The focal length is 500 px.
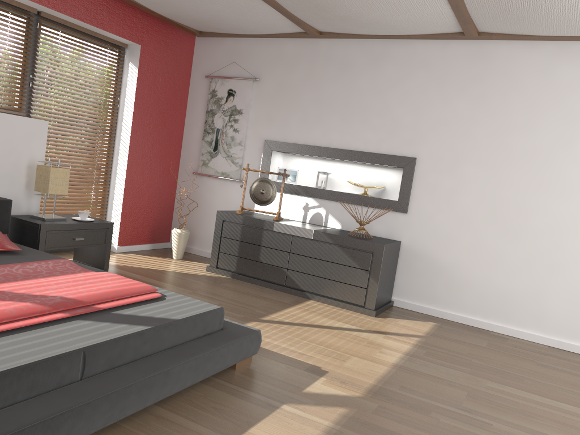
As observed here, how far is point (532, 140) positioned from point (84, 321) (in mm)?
3619

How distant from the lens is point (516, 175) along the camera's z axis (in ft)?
13.6

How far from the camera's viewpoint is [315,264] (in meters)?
4.40

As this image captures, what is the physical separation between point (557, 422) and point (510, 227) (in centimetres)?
191

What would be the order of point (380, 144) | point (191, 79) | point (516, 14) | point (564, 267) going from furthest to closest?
1. point (191, 79)
2. point (380, 144)
3. point (564, 267)
4. point (516, 14)

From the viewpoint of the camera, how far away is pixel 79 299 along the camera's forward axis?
2.32m

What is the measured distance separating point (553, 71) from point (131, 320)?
371 cm

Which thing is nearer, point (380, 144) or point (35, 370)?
point (35, 370)

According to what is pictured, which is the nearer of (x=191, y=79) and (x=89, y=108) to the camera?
(x=89, y=108)

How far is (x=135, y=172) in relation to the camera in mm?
5211

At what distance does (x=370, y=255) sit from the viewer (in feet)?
13.7

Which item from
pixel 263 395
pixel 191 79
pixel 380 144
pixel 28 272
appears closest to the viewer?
pixel 263 395

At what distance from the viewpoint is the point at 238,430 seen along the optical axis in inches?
81.3

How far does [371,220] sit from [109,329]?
8.93 ft

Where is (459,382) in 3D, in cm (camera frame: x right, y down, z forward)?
(100, 97, 297)

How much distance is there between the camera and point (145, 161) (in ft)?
17.4

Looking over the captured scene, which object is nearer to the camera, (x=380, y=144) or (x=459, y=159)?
(x=459, y=159)

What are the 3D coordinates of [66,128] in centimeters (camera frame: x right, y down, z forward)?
(-208, -83, 468)

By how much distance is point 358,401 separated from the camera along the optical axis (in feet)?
8.22

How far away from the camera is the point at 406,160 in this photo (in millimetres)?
4562

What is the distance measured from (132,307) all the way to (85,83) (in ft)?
9.97

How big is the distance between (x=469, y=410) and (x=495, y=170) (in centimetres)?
230

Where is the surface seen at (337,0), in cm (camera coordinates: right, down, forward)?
(34, -154, 358)
